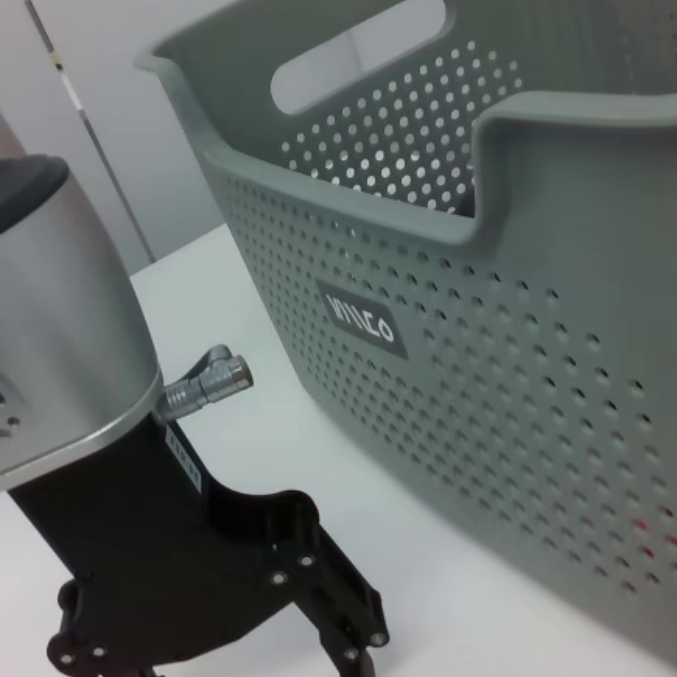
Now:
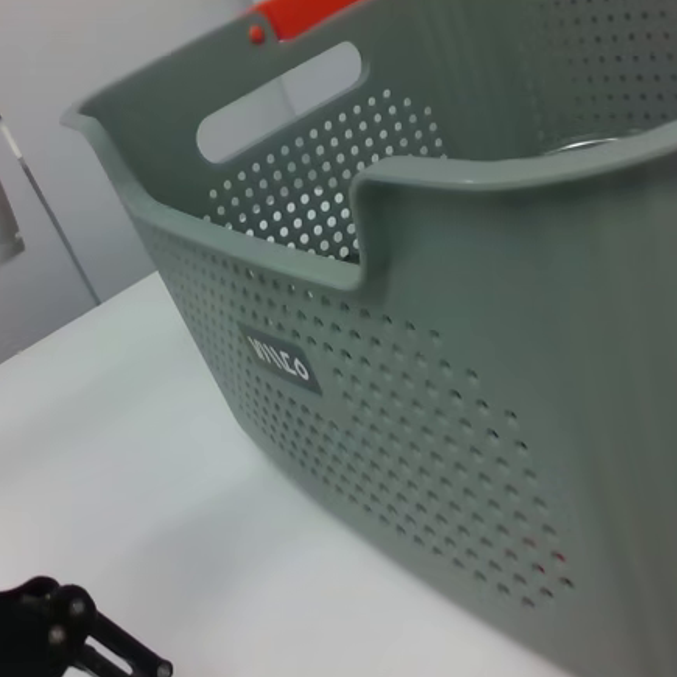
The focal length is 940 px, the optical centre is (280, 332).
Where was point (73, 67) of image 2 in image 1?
[138, 17]
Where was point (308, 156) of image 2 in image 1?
[386, 110]
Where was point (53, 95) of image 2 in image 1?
[116, 46]
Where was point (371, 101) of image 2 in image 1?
[454, 54]
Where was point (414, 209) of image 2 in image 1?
[547, 151]
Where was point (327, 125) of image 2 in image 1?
[407, 77]
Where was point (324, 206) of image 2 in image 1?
[399, 163]
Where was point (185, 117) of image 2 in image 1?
[262, 63]
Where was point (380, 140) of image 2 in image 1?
[462, 96]
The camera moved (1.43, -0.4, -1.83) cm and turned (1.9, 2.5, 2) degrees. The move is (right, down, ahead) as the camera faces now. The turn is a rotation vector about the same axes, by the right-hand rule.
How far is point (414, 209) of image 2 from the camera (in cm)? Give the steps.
Match in image 1: (547, 151)
Lens distortion: small
Corrected for the turn = (547, 151) rotated by (-1.9, -2.5, -2) degrees = (496, 177)
Disparity in x = 496 − 414 = 82 px
Pixels from centre = 496 − 280 = 216 px
Depth = (focal length × move right − pixels from centre × move ahead) / disparity = (940 × 1.43 − 216 × (-1.83)) / 82 = (1344.2 − (-395.28)) / 82 = 1739.48 / 82 = 21.2 cm
